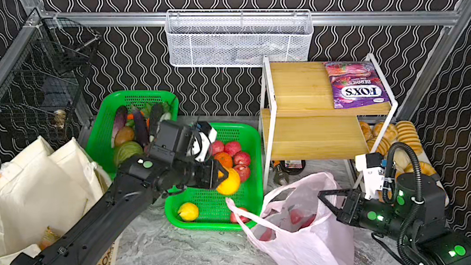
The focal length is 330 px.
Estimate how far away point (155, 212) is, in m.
0.99
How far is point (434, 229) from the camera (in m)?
0.53
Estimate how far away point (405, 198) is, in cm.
52.6
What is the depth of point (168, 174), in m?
0.58
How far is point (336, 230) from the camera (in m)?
0.79
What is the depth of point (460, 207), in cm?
95.2
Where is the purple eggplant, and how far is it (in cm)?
(120, 119), 117.5 cm
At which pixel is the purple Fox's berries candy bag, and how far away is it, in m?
(354, 84), 0.798 m
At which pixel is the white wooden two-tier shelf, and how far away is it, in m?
(310, 112), 0.790 m
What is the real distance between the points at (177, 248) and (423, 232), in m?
0.61
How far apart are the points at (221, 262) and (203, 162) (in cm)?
33.4
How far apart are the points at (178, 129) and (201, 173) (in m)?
0.13
